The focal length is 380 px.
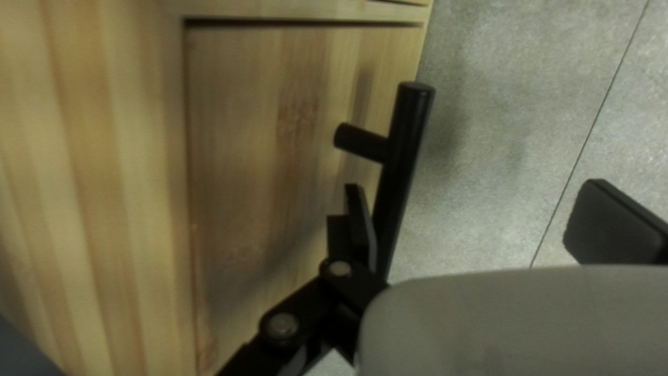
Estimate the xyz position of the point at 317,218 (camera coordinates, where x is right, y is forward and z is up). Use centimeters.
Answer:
(-0.5, 14.9, -1.1)

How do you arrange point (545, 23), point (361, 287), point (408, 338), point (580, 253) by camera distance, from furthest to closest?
point (545, 23) → point (580, 253) → point (361, 287) → point (408, 338)

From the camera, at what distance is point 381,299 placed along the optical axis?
0.080 metres

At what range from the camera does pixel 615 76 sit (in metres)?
0.162

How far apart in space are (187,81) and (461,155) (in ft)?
0.540

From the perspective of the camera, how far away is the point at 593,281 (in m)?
0.079

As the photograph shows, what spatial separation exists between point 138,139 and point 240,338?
80mm

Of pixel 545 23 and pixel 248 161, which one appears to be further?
pixel 545 23

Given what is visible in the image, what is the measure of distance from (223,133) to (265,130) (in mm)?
16

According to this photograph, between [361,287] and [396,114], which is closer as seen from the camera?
[361,287]

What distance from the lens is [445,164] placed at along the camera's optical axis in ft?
0.693

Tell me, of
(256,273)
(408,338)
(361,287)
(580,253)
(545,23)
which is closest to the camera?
(408,338)

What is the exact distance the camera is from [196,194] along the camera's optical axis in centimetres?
8.8

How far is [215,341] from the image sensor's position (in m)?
0.116

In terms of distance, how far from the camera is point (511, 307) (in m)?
0.074

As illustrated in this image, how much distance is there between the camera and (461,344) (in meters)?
0.068

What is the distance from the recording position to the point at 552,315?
0.072 meters

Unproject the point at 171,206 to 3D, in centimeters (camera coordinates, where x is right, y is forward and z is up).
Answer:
(-3.6, 8.4, -0.4)

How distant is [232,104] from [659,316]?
97 millimetres

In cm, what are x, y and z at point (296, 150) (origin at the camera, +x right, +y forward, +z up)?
(-1.1, 12.0, 1.3)

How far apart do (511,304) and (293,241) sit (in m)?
0.081

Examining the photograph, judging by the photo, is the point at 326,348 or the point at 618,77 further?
the point at 618,77

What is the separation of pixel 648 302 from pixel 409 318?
4.8cm
